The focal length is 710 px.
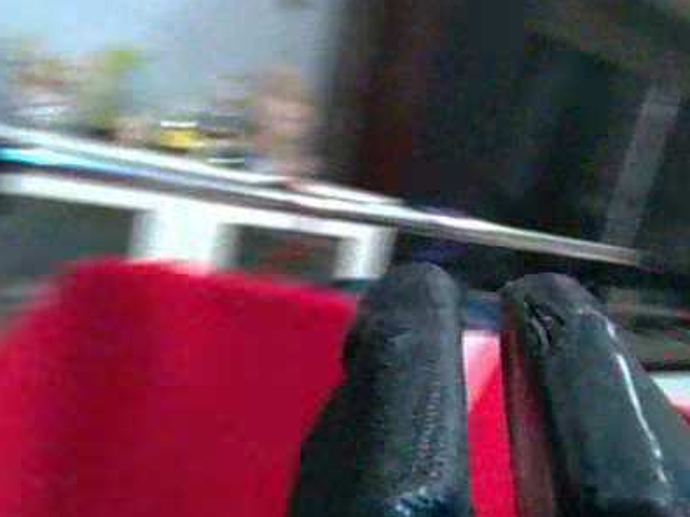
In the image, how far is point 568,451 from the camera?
2.34 inches

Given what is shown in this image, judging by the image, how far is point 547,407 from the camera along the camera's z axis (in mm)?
64

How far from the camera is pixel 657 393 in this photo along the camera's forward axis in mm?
66

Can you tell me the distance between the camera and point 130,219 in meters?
1.016

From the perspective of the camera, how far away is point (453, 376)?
69 millimetres

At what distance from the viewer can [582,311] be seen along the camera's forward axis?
0.243 ft

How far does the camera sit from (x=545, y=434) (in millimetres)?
63

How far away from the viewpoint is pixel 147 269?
21.9cm

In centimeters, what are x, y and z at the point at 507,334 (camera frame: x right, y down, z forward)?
(1.8, 0.8, 7.7)

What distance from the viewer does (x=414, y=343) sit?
7.1 centimetres

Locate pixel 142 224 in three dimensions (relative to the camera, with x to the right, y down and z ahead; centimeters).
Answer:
(-27.9, -4.8, 102.4)
